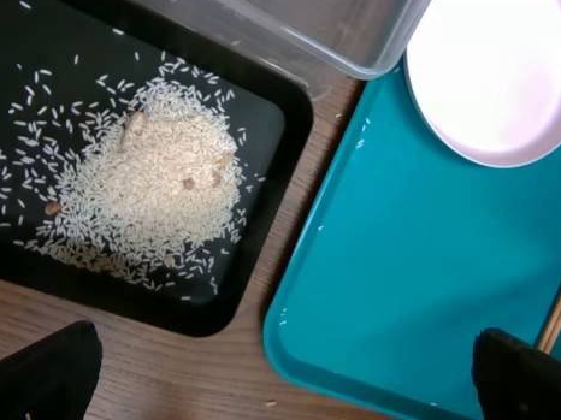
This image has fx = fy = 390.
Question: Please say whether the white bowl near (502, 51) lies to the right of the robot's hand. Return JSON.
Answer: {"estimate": true}

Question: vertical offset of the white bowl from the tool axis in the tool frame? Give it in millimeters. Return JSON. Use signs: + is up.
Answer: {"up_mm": 43}

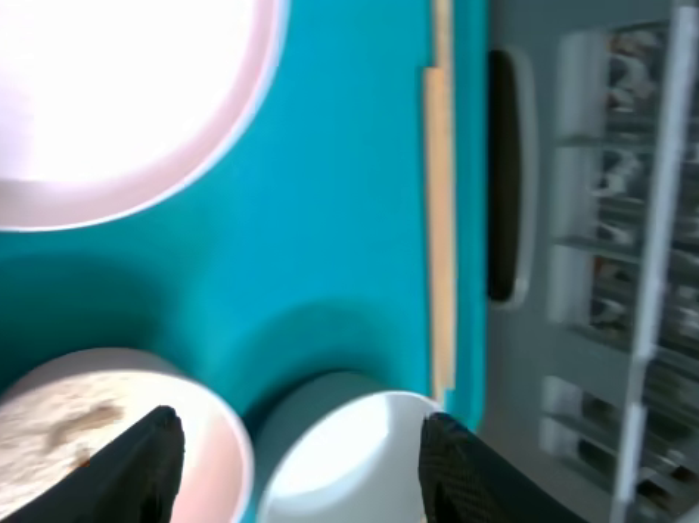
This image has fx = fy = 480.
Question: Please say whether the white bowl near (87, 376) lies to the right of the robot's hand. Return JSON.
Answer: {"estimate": false}

